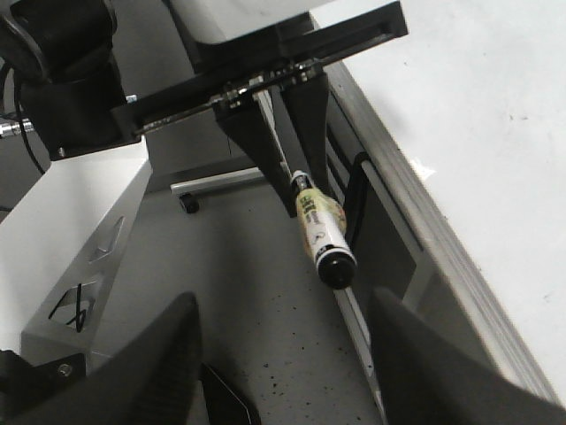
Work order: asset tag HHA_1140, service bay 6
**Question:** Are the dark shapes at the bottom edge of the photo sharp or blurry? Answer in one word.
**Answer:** Blurry

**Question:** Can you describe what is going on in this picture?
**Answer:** A black two-fingered robot gripper is holding a small cylindrical item with a pale label and a dark end. A white surface with a metal edge runs along the right side, and a plain grey floor is visible below. Blurry dark shapes, likely the fingers of the gripper carrying the camera, stick up from the bottom edge.

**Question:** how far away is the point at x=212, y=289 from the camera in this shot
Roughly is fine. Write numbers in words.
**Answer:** one hundred twenty-four centimetres

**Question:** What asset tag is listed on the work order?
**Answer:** The asset tag listed is HHA_1140.

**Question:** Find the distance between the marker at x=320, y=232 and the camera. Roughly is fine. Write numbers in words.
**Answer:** seventeen centimetres

